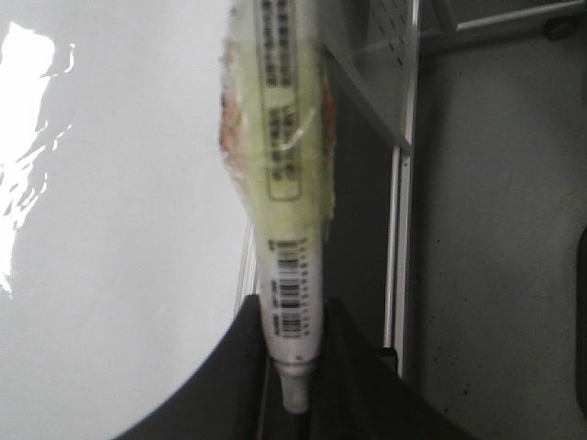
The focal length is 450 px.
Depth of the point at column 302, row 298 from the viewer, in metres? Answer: 0.092 m
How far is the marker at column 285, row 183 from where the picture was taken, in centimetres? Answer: 8.4 cm
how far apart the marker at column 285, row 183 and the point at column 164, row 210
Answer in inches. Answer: 8.0 in
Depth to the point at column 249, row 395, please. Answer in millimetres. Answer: 72 mm
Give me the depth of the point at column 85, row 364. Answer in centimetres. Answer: 24.4 cm
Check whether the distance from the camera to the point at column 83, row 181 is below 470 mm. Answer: Yes
